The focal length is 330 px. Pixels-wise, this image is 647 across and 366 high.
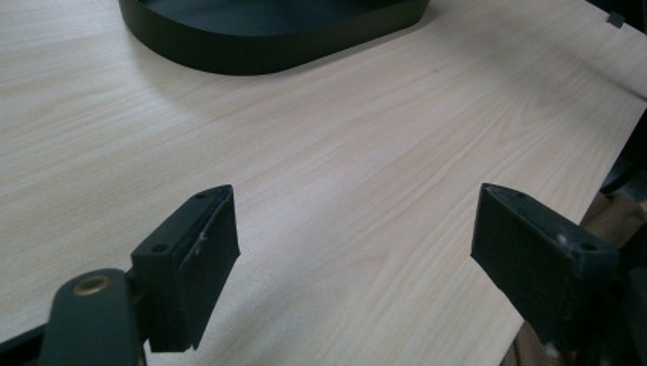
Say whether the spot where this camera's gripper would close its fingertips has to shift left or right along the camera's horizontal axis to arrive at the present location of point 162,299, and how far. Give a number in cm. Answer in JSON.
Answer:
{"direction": "left", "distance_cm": 4.2}

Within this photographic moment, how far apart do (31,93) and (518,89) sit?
1.149 ft

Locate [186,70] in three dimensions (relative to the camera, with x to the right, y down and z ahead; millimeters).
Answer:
(-87, -72, 211)

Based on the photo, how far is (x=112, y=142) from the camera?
0.17 meters

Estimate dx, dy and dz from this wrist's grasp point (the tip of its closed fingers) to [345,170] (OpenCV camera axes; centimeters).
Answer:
(0.3, -1.5, 8.1)

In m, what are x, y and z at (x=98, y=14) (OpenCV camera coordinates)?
(-0.152, -0.114, 0.221)

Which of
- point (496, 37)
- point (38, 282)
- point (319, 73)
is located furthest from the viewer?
point (496, 37)

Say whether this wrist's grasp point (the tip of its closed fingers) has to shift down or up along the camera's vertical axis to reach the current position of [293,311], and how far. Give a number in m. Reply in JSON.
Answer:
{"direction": "down", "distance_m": 0.048}

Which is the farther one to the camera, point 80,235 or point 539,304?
point 80,235

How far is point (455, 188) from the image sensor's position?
0.678 ft

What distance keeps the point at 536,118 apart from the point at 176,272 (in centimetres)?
30.1

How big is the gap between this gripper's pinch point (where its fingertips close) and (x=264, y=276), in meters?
0.06

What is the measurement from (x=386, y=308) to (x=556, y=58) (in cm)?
34.8

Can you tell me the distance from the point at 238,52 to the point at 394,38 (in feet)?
0.50

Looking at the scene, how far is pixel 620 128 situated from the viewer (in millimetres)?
295

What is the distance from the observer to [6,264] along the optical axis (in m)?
0.13

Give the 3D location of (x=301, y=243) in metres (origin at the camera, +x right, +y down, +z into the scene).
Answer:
(-0.011, 0.029, 0.162)

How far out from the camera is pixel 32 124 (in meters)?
0.17

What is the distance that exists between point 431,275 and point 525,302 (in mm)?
94

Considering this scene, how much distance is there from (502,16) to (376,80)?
0.24m

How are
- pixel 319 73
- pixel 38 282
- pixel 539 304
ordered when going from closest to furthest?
pixel 539 304 < pixel 38 282 < pixel 319 73

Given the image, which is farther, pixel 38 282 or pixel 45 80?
pixel 45 80

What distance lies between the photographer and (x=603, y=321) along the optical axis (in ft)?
0.21

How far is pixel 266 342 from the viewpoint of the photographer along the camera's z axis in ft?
0.44

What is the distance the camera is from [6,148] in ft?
0.51

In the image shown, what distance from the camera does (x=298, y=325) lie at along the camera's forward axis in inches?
5.55

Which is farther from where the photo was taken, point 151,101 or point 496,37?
point 496,37
